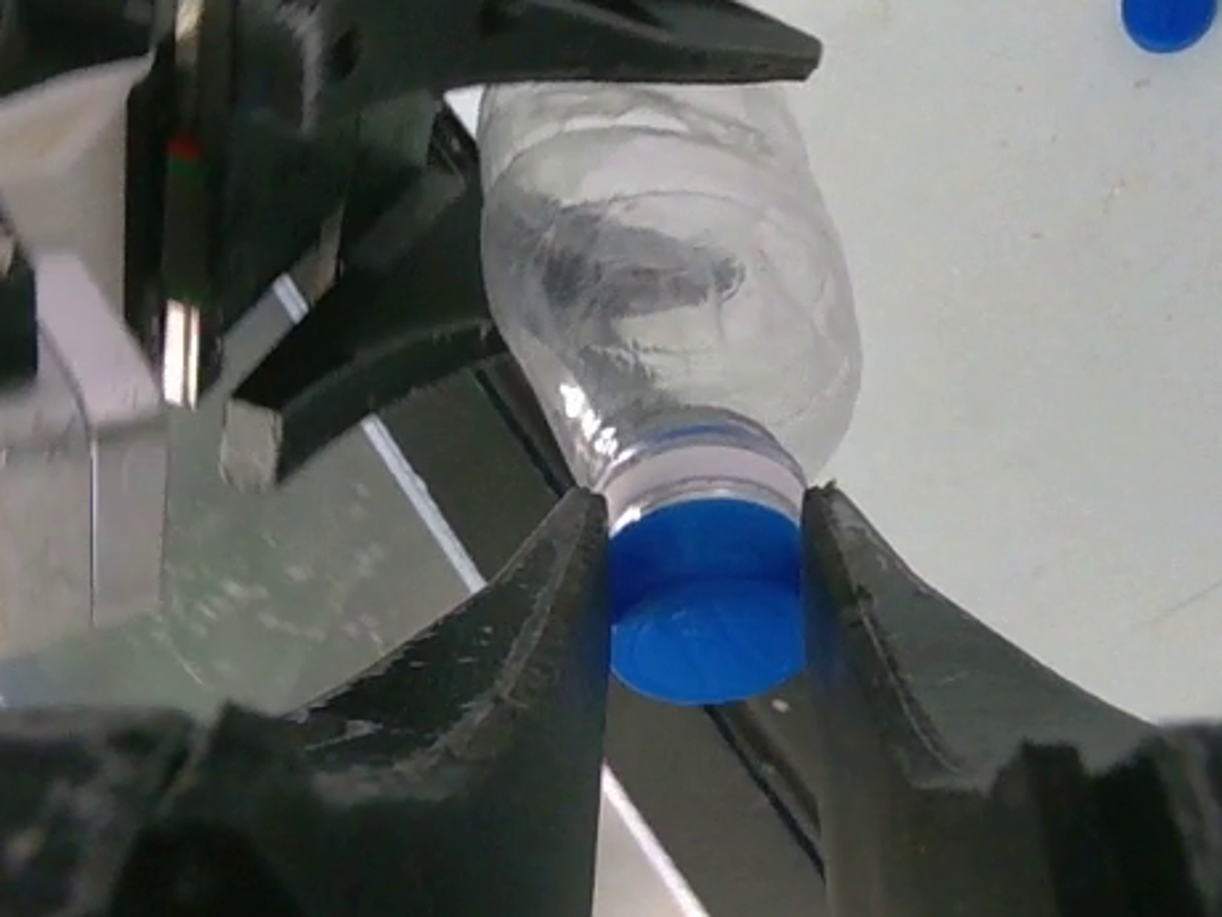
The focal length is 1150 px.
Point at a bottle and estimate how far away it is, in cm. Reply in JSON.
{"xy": [668, 285], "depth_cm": 17.7}
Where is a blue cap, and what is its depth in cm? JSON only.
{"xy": [707, 620], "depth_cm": 14.4}
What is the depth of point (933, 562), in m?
0.441
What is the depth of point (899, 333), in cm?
44.0
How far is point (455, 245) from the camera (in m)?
0.248
